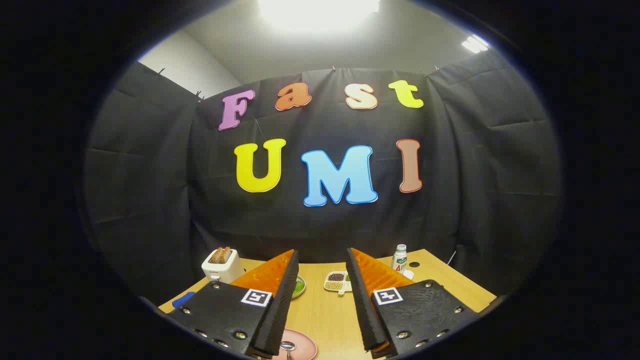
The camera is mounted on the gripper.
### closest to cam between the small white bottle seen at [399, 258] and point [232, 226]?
small white bottle seen at [399, 258]

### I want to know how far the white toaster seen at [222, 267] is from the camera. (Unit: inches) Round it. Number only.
17

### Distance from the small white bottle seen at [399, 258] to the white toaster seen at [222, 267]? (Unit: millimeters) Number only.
636

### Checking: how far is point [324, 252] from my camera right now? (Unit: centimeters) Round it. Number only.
77

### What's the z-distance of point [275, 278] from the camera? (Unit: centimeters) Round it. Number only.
9

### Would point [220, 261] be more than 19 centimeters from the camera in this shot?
yes

